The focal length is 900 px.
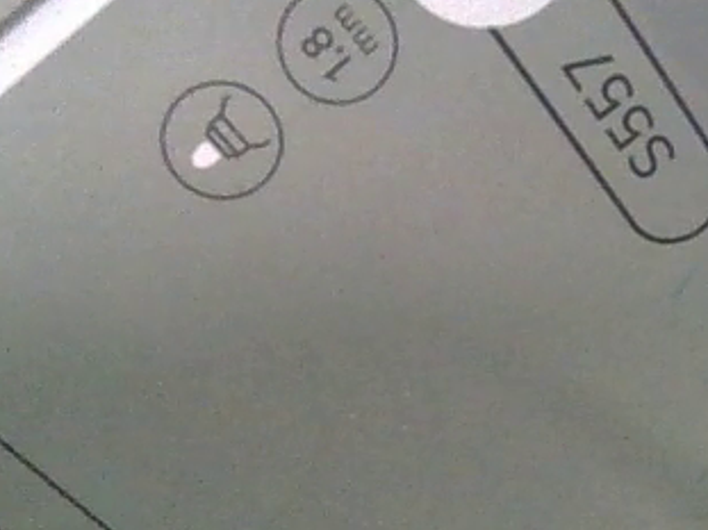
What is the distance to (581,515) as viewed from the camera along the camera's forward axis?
0.076 metres

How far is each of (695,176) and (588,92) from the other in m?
0.012

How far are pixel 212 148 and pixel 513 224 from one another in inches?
0.89

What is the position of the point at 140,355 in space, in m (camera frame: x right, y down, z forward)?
(-0.015, 0.006, 0.065)

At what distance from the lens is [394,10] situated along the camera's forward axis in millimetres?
61

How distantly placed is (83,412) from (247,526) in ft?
0.050

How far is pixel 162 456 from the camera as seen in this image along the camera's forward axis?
6.7 cm

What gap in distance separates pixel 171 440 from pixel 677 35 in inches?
1.89

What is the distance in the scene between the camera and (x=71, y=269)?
0.205ft

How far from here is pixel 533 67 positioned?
6.4cm

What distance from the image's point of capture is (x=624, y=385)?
0.240 ft

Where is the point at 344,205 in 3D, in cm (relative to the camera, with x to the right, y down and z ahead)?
(-0.1, -0.4, 6.4)

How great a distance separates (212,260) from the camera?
64mm

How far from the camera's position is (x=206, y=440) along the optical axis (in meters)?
0.067

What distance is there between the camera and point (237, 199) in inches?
2.48

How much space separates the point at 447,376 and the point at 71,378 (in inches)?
1.07

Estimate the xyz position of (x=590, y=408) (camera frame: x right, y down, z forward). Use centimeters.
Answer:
(2.0, 1.2, 7.3)
